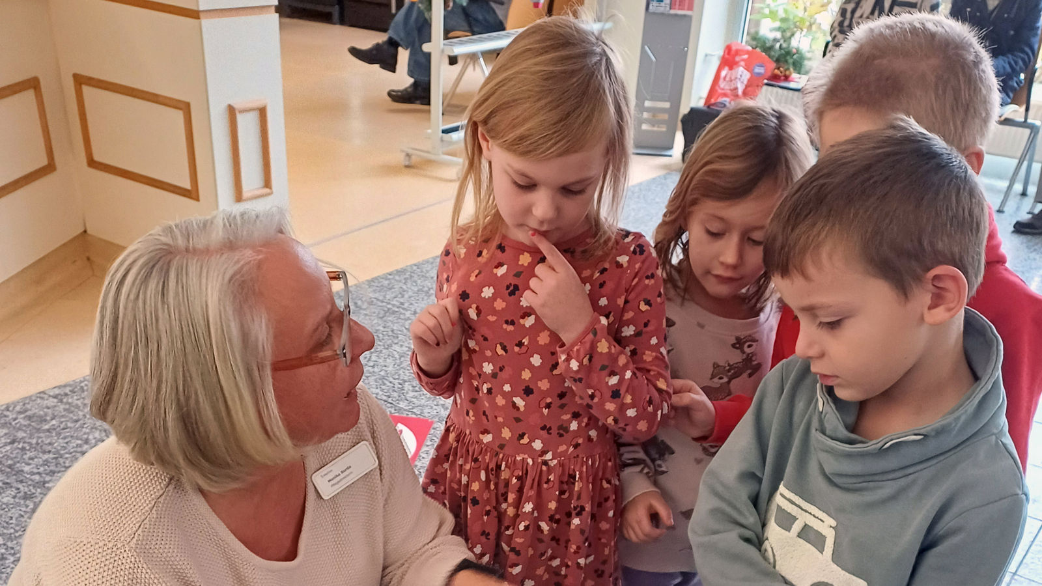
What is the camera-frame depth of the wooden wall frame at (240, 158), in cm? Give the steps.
Edge pixels: (246, 102), (254, 199)
Physical size parallel to the image plane ≈ 35.8 cm
Size in the image = √((254 − 246)² + (199 − 102)²) = 97 px
Focal length ≈ 790 px
Depth = focal length × physical size / size in the image = 790 × 35.8 / 97 = 291.6 cm
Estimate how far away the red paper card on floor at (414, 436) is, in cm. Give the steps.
Edge pixels: (413, 416), (413, 465)
Physical size parallel to the image plane ≈ 13.9 cm
Size in the image = 465 − 416 = 49 px
Depth = focal length × physical size / size in the image = 790 × 13.9 / 49 = 224.1 cm
